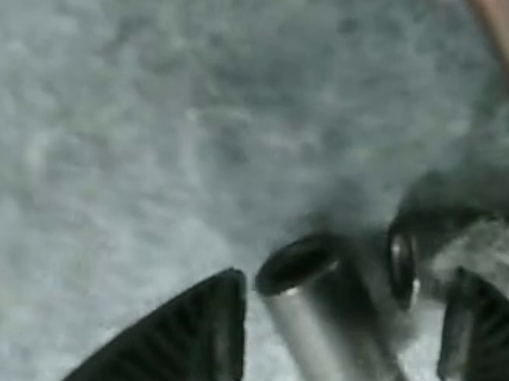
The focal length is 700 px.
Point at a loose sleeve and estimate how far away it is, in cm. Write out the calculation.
Position in the image: (330, 335)
Edges: (292, 358), (379, 315)
Span in pixels = √((379 - 292)² + (358 - 315)²) = 97 px
Actual span ≈ 1.7 cm
Depth = focal length × actual span / span in pixels = 700 × 1.7 / 97 = 12.3 cm
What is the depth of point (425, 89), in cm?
11.9
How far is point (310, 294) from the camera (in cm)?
11.9
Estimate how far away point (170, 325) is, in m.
0.110
